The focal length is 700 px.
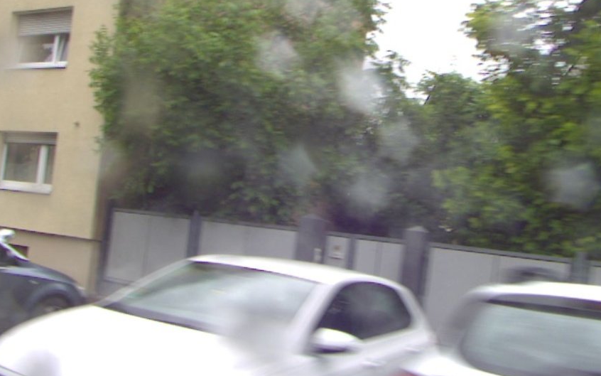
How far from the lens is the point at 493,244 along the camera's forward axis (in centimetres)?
1160

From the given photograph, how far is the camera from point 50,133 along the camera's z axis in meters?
15.3

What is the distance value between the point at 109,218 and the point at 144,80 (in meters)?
3.12

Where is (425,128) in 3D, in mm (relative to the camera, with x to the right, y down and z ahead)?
(2150, -965, 12057)

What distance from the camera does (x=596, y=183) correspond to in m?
9.56

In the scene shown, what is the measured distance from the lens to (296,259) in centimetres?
1173

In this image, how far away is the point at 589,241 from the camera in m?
9.70

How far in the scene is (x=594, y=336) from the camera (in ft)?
8.65

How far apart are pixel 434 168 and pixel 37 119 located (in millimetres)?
8886

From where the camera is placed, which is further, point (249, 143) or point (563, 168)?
point (249, 143)

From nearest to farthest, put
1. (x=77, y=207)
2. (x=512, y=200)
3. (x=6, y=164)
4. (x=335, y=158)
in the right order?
1. (x=512, y=200)
2. (x=335, y=158)
3. (x=77, y=207)
4. (x=6, y=164)

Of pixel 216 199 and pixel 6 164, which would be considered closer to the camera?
pixel 216 199

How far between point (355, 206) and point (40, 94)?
781 cm

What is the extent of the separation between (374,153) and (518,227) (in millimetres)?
3808

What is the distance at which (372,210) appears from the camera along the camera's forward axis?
12.1m

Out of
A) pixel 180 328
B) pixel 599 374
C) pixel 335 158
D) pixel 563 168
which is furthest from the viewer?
pixel 335 158

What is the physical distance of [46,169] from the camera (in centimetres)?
1566

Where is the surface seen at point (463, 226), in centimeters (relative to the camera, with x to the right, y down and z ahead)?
(272, 62, 1161)

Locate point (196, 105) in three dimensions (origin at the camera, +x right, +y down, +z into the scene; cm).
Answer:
(-181, -136, 1245)

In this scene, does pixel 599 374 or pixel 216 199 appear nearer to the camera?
pixel 599 374

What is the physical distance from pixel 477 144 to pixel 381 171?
2251mm

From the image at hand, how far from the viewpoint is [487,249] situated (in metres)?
10.9

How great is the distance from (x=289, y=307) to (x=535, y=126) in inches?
215
